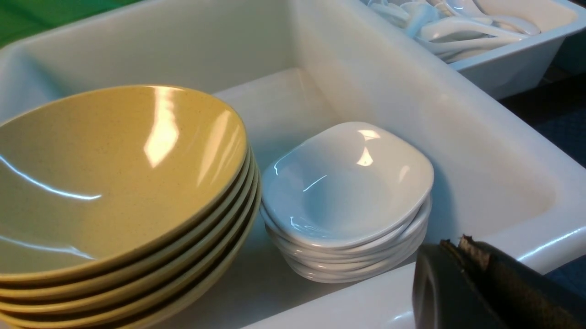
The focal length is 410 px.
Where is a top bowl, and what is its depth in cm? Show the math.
Location: (349, 184)
Endpoints: (276, 224), (416, 150)
Size in pixels = sqrt((416 - 276)**2 + (224 - 150)**2) = 158 px
Physical size ~ 12.5 cm
Depth = focal length * physical size / size in pixels = 410 * 12.5 / 158 = 32.4 cm
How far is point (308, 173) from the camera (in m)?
0.355
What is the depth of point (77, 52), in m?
0.525
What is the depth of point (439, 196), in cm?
32.5
